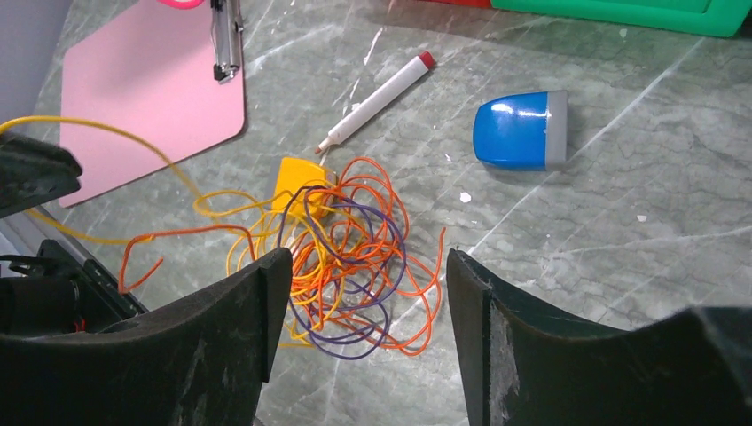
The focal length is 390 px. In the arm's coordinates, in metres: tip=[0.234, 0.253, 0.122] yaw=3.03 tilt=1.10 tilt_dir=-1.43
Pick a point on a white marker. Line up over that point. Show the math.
White marker: at (421, 64)
Going straight down, the gripper lands at: (452, 267)
Offset right in the picture: about -0.012 m
Offset up in the picture: about 0.138 m
Picture right, in the arm's axes = (cos(yaw), sin(yaw)) = (cos(3.03), sin(3.03)) = (-0.994, 0.111)
Picture up, in the arm's axes = (-sin(yaw), cos(yaw)) = (-0.111, -0.994)
Move = offset right * picture right + offset up * picture up = -0.012 * (-0.994, 0.111) + 0.138 * (-0.111, -0.994) = (-0.003, -0.139) m
Target = tip + move = (0.234, 0.253) + (-0.003, -0.139) = (0.231, 0.114) m
Length of the move = sqrt((-0.003)^2 + (-0.139)^2) = 0.139 m
Lined up already (within 0.02 m)? 0.139 >= 0.02, so no
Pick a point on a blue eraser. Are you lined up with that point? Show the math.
Blue eraser: at (520, 120)
Going straight down, the gripper lands at: (452, 267)
Offset right in the picture: about 0.051 m
Offset up in the picture: about 0.082 m
Picture right, in the arm's axes = (cos(yaw), sin(yaw)) = (cos(3.03), sin(3.03)) = (-0.994, 0.111)
Picture up, in the arm's axes = (-sin(yaw), cos(yaw)) = (-0.111, -0.994)
Move = offset right * picture right + offset up * picture up = 0.051 * (-0.994, 0.111) + 0.082 * (-0.111, -0.994) = (-0.060, -0.076) m
Target = tip + move = (0.234, 0.253) + (-0.060, -0.076) = (0.174, 0.177) m
Length of the move = sqrt((-0.060)^2 + (-0.076)^2) = 0.097 m
Lined up (within 0.02 m)? 0.097 >= 0.02, so no
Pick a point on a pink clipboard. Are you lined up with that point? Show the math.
Pink clipboard: at (142, 86)
Going straight down, the gripper lands at: (452, 267)
Offset right in the picture: about -0.343 m
Offset up in the picture: about 0.203 m
Picture right, in the arm's axes = (cos(yaw), sin(yaw)) = (cos(3.03), sin(3.03)) = (-0.994, 0.111)
Picture up, in the arm's axes = (-sin(yaw), cos(yaw)) = (-0.111, -0.994)
Move = offset right * picture right + offset up * picture up = -0.343 * (-0.994, 0.111) + 0.203 * (-0.111, -0.994) = (0.318, -0.240) m
Target = tip + move = (0.234, 0.253) + (0.318, -0.240) = (0.552, 0.013) m
Length of the move = sqrt(0.318^2 + (-0.240)^2) = 0.398 m
Lined up (within 0.02 m)? 0.398 >= 0.02, so no
